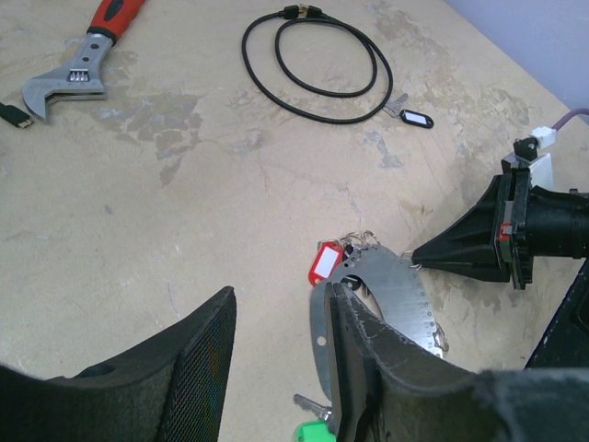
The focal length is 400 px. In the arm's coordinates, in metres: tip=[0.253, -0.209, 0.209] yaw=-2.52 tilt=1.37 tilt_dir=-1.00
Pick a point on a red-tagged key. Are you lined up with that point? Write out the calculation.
Red-tagged key: at (331, 252)
Spot straight below the gripper: (235, 374)
Gap right in the image ≈ 0.080 m
Gap up in the image ≈ 0.112 m
Image right, in the arm's axes = (cos(yaw), sin(yaw)) = (cos(-2.52), sin(-2.52)) = (-0.813, -0.582)
Image up, in the arm's axes = (-sin(yaw), cos(yaw)) = (0.582, -0.813)
Move = gap right * image right + gap up * image up = 0.080 * (-0.813, -0.582) + 0.112 * (0.582, -0.813) = (0.000, -0.138) m
Target = tip + move = (0.253, -0.209) + (0.000, -0.138) = (0.253, -0.347) m
Distance to move = sqrt(0.000^2 + (-0.138)^2) = 0.138 m
Lined up (within 0.02 m)? 0.138 >= 0.02, so no
